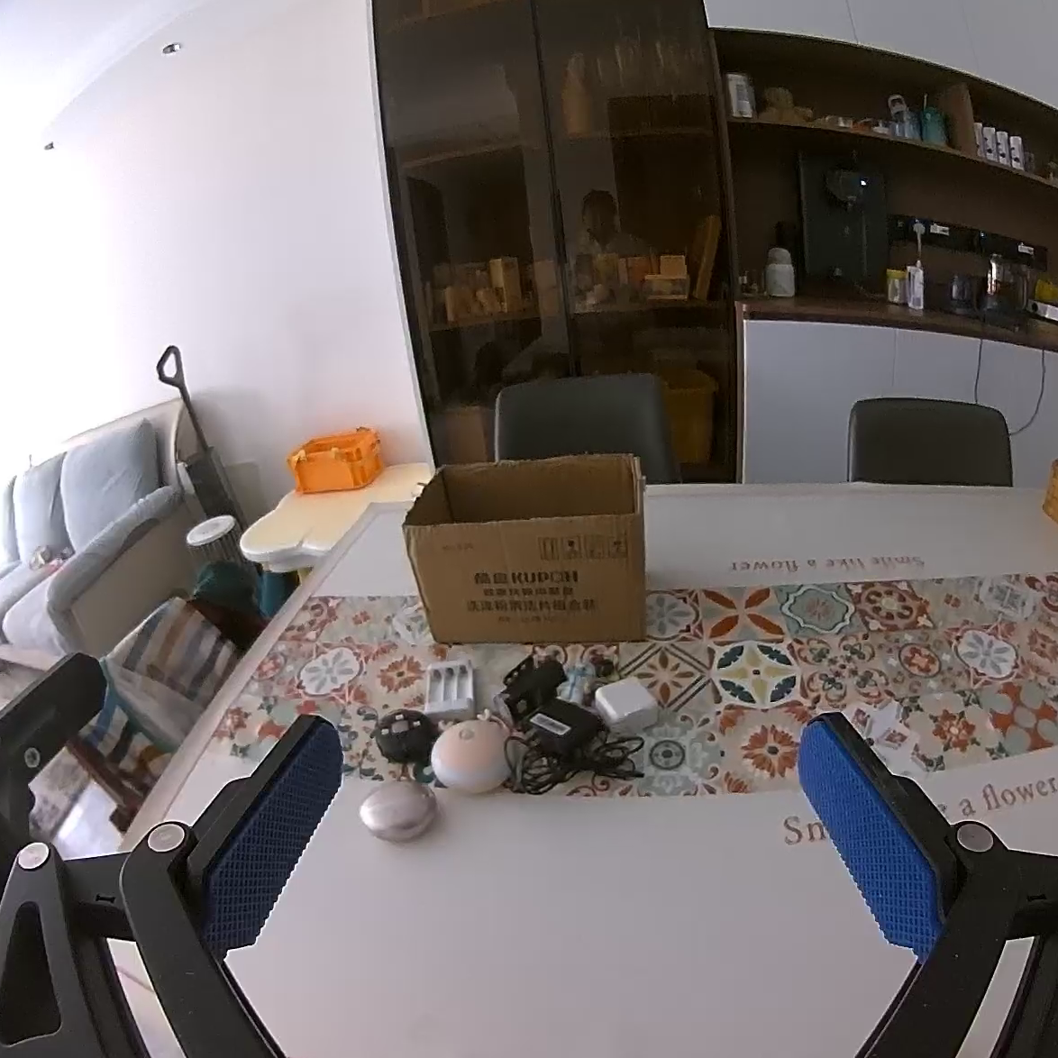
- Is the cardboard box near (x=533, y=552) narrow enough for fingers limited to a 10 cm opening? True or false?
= False.
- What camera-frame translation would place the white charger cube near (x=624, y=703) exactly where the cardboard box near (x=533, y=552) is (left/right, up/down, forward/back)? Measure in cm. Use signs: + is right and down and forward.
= [-7.9, -12.9, 4.9]
